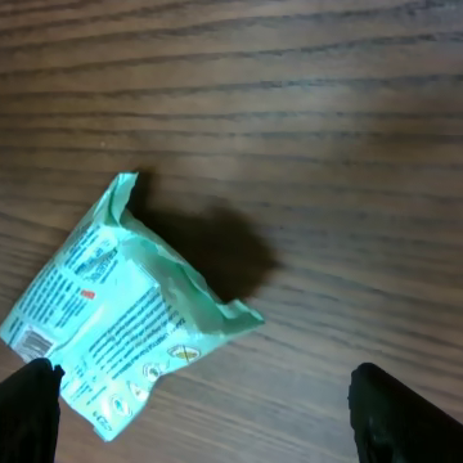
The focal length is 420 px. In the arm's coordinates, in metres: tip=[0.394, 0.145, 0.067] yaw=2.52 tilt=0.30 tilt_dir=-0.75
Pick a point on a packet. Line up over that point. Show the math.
Packet: at (118, 313)
Going straight down, the gripper lands at: (270, 252)
Offset right in the picture ≈ -0.053 m
Offset up in the picture ≈ -0.023 m
Picture right, in the arm's axes = (cos(yaw), sin(yaw)) = (cos(2.52), sin(2.52)) = (-0.813, 0.582)
Picture up, in the arm's axes = (-sin(yaw), cos(yaw)) = (-0.582, -0.813)
Move = offset right · picture right + offset up · picture up = -0.053 · (-0.813, 0.582) + (-0.023) · (-0.582, -0.813) = (0.056, -0.012) m
Goal = tip + move = (0.394, 0.145) + (0.056, -0.012) = (0.450, 0.133) m
Length of the move = √(0.056² + (-0.012)²) = 0.057 m
Lined up already (within 0.02 m)? 0.057 ≥ 0.02, so no
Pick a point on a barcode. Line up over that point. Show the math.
Barcode: at (32, 347)
Going straight down, the gripper lands at: (270, 252)
Offset right in the picture ≈ -0.107 m
Offset up in the picture ≈ -0.059 m
Picture right, in the arm's axes = (cos(yaw), sin(yaw)) = (cos(2.52), sin(2.52)) = (-0.813, 0.582)
Picture up, in the arm's axes = (-sin(yaw), cos(yaw)) = (-0.582, -0.813)
Move = offset right · picture right + offset up · picture up = -0.107 · (-0.813, 0.582) + (-0.059) · (-0.582, -0.813) = (0.121, -0.014) m
Goal = tip + move = (0.394, 0.145) + (0.121, -0.014) = (0.515, 0.131) m
Length of the move = √(0.121² + (-0.014)²) = 0.122 m
Lined up already (within 0.02 m)? 0.122 ≥ 0.02, so no
